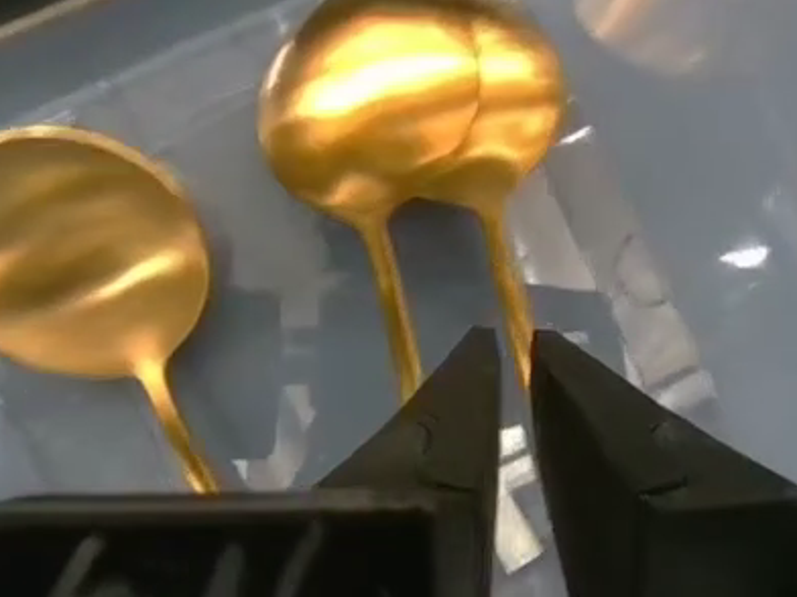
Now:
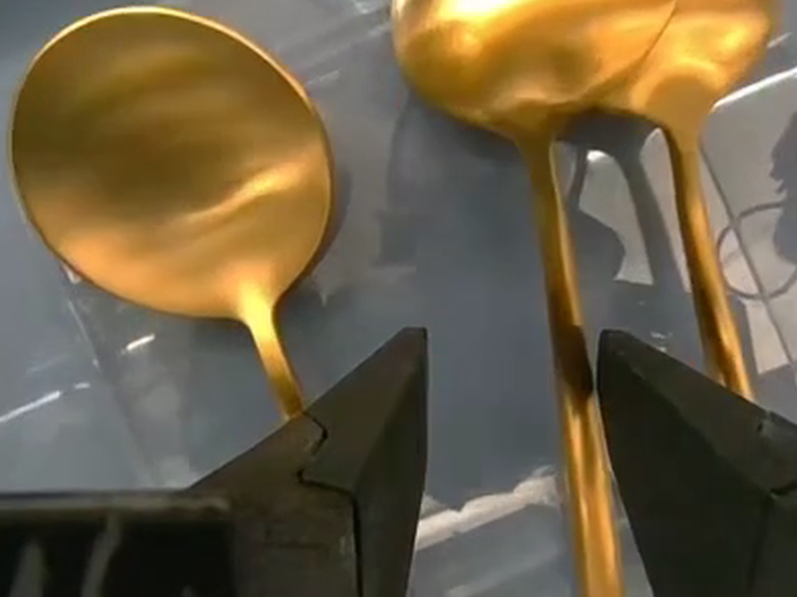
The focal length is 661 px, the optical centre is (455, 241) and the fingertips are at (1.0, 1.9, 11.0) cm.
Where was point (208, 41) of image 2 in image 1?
[97, 160]
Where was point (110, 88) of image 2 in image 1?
[14, 202]
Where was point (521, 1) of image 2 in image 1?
[358, 105]
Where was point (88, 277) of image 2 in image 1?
[0, 352]
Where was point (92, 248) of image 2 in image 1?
[3, 328]
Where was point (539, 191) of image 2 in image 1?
[378, 262]
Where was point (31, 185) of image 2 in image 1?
out of view
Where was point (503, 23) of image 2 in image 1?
[344, 124]
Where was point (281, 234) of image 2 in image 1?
[168, 306]
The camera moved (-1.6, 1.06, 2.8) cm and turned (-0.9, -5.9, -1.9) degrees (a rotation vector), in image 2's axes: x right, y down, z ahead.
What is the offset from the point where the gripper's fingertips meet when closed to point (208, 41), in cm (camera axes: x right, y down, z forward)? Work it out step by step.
Match in image 1: (97, 160)
Lens distortion: small
Corrected for the turn = (97, 160) rotated by (0.9, 5.9, 1.9) degrees = (183, 143)
Disparity in y = 143 - 41 = 102 px
Pixels from centre = 143 - 241 = -98 px
Depth = (focal length * move down - pixels from centre * move ahead) / disparity = (661 * 1.06 - (-98) * 2.8) / 102 = (700.66 - (-274.4)) / 102 = 975.06 / 102 = 9.6 cm
Right of the camera = (x - centre x) * depth / focal length = (208 - 455) * 9.6 / 661 = -3.6 cm
Down from the camera = (y - centre y) * depth / focal length = (41 - 241) * 9.6 / 661 = -2.9 cm
From the fingertips = (right, down, depth) - fingertips = (-3.6, -2.9, 9.6) - (1.0, 1.9, 11.0) = (-4.6, -4.8, -1.4) cm
Between the fingers? no
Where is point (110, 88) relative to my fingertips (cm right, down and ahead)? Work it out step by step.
Match in image 1: (14, 202)
Lens distortion: small
Corrected for the turn = (14, 202) rotated by (0.9, 5.9, 1.9) degrees = (107, 182)
Disparity in y = 182 - 88 = 94 px
Pixels from centre = 182 - 241 = -59 px
Depth = (focal length * move down - pixels from centre * move ahead) / disparity = (661 * 1.06 - (-59) * 2.8) / 94 = (700.66 - (-165.2)) / 94 = 865.86 / 94 = 9.2 cm
Right of the camera = (x - centre x) * depth / focal length = (110 - 455) * 9.2 / 661 = -4.8 cm
Down from the camera = (y - centre y) * depth / focal length = (88 - 241) * 9.2 / 661 = -2.1 cm
From the fingertips = (right, down, depth) - fingertips = (-4.8, -2.1, 9.2) - (1.0, 1.9, 11.0) = (-5.8, -4.0, -1.8) cm
Between the fingers? no
